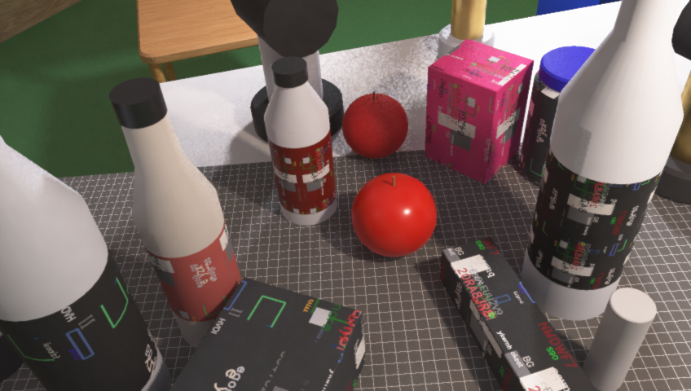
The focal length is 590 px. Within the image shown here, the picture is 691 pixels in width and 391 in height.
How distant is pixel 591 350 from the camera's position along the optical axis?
428 mm

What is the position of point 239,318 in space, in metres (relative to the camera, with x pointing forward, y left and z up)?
(0.426, 0.076, -0.089)

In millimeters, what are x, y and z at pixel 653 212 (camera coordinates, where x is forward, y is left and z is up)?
(568, -298, -16)

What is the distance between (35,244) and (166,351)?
206 millimetres

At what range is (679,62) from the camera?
763mm

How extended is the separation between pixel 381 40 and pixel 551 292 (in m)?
2.006

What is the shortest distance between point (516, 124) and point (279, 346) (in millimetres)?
349

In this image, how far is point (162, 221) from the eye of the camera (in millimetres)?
388

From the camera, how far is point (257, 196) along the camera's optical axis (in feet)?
2.036

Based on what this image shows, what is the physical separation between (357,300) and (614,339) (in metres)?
0.207

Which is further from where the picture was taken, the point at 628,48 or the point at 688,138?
the point at 688,138

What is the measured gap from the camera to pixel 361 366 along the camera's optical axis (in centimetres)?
45.8

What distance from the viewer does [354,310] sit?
1.393ft

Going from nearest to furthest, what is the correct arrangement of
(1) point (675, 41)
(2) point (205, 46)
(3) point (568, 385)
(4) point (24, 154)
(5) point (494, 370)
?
(3) point (568, 385)
(5) point (494, 370)
(1) point (675, 41)
(2) point (205, 46)
(4) point (24, 154)

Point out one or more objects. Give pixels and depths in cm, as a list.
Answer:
- bottle (300, 145): 51.7 cm
- box (476, 108): 56.3 cm
- cylinder (618, 337): 39.3 cm

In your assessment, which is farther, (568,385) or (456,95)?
(456,95)

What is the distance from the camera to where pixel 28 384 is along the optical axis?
47.1 cm

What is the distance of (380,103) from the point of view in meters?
0.618
